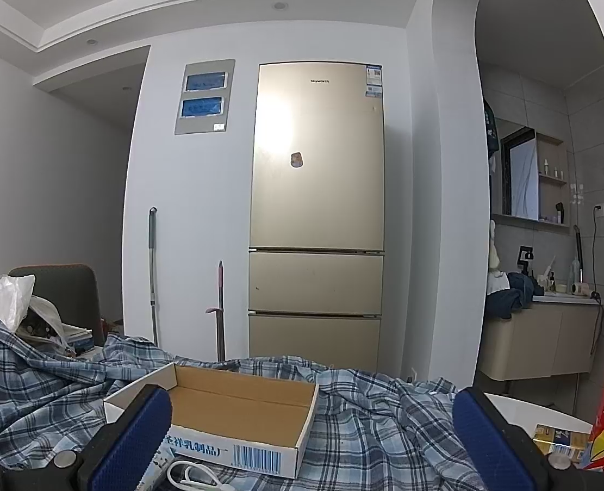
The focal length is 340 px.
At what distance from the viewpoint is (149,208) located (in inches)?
73.86

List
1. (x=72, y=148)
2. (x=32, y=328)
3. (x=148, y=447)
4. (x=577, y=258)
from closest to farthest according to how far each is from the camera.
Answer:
(x=148, y=447)
(x=32, y=328)
(x=577, y=258)
(x=72, y=148)

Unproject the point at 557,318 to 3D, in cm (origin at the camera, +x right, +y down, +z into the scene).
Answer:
(124.9, 30.9, 125.3)

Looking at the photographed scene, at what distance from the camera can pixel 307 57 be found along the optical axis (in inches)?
72.72

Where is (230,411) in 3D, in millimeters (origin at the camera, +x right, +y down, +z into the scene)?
(-104, 232, 422)

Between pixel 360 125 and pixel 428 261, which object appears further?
pixel 428 261

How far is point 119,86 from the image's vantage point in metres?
2.481

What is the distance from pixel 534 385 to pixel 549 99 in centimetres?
198.7

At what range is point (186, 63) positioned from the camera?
1.889 m

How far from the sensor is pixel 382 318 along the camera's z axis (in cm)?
178.8

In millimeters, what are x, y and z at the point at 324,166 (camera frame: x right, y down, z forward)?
(86, -314, 1300)

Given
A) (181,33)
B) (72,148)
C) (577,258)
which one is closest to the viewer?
(577,258)

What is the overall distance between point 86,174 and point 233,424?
349.6 centimetres

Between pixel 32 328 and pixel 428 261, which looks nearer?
pixel 32 328

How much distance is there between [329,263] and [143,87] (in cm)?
176.3

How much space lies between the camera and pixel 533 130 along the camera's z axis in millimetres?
1681

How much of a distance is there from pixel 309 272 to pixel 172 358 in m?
0.747

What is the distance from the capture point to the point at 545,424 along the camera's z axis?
349 mm

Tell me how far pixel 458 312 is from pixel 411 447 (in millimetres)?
1143

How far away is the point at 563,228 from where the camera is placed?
169.2cm

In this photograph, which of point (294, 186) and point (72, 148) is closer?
point (294, 186)

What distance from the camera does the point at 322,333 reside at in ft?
4.210

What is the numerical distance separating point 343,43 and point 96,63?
1.906m
